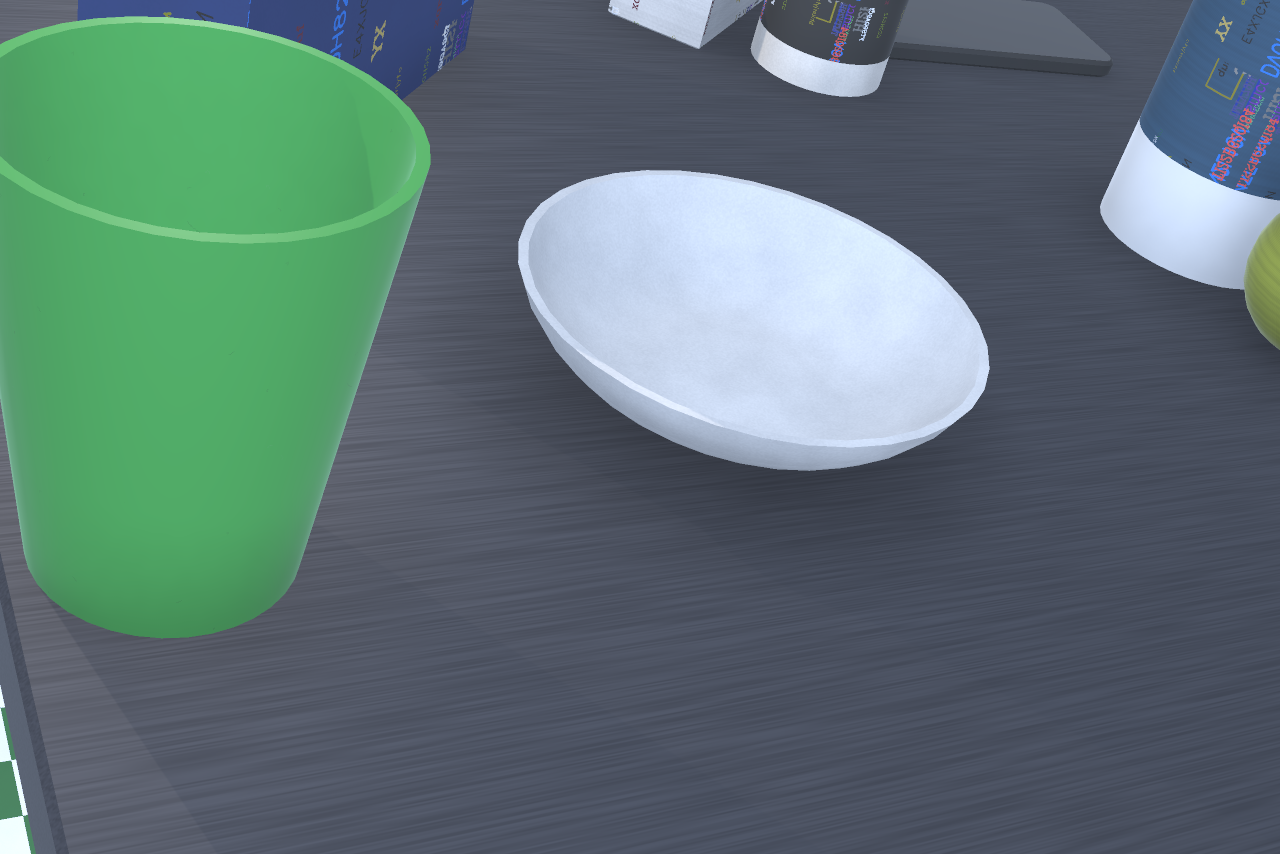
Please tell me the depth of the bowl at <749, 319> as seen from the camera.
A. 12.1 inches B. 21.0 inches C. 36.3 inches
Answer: B
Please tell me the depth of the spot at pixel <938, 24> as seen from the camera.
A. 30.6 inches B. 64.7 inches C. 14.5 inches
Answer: A
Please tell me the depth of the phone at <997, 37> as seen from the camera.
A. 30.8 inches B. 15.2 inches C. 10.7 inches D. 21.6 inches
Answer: A
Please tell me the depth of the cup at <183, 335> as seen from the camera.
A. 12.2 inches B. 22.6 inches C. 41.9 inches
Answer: A
